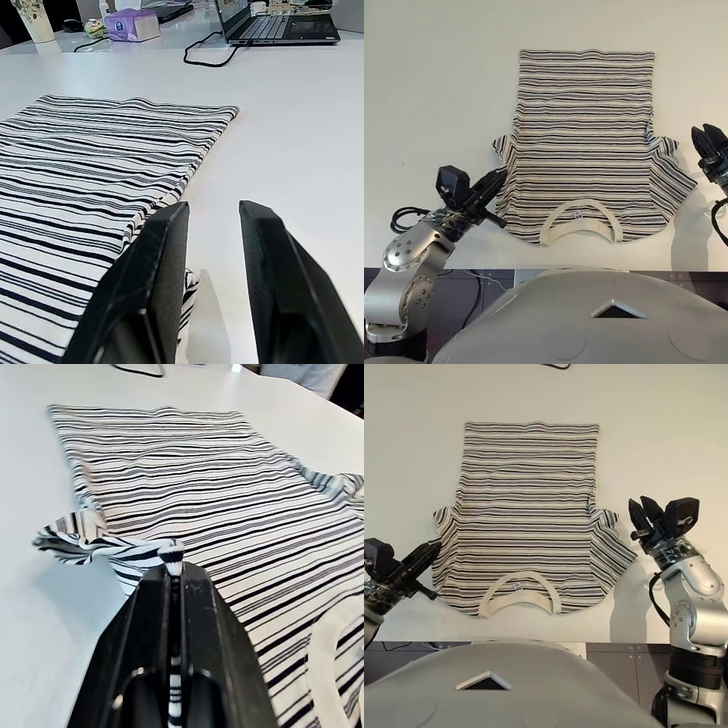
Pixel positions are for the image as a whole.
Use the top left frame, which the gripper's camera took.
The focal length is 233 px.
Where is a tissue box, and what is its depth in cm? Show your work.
Location: (134, 23)
Edges: (107, 30), (157, 20)
Span in pixels = √((157 - 107)² + (30 - 20)²) = 51 px
True span ≈ 14.6 cm
Distance = focal length × true span / span in pixels = 233 × 14.6 / 51 = 66.7 cm
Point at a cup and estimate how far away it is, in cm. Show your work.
Location: (33, 13)
Edges: (22, 21), (45, 10)
Span in pixels = √((45 - 22)² + (21 - 10)²) = 25 px
True span ≈ 7.4 cm
Distance = focal length × true span / span in pixels = 233 × 7.4 / 25 = 69.0 cm
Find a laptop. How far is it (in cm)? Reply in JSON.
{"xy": [281, 20], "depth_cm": 66.6}
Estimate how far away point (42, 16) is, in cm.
70.3
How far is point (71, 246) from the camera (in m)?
0.170
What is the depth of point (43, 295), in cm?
14.5
